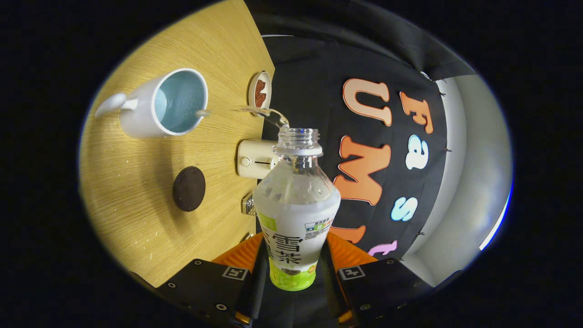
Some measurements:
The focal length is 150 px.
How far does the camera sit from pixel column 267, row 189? 9.1 centimeters
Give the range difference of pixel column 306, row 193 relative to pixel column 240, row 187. -40.0 centimeters
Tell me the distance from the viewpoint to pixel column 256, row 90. 50.4 centimeters
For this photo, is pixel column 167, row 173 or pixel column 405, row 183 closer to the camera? pixel column 167, row 173
